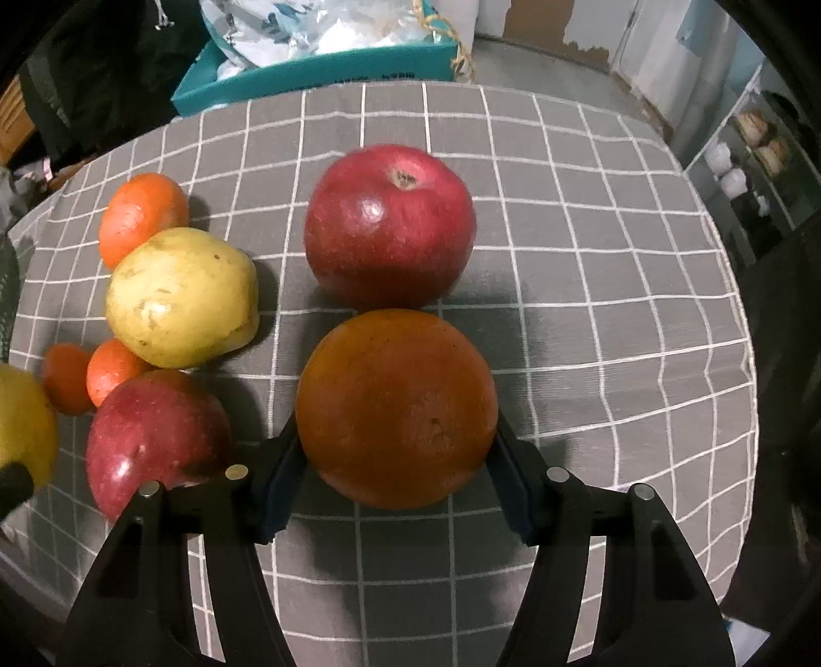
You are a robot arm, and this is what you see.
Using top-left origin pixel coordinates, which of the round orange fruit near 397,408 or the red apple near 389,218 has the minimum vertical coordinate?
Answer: the red apple
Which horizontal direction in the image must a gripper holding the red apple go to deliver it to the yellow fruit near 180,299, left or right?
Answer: left
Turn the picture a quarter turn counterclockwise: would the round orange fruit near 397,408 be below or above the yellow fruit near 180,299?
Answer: above
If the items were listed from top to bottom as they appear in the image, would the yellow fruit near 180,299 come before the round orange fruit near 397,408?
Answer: yes
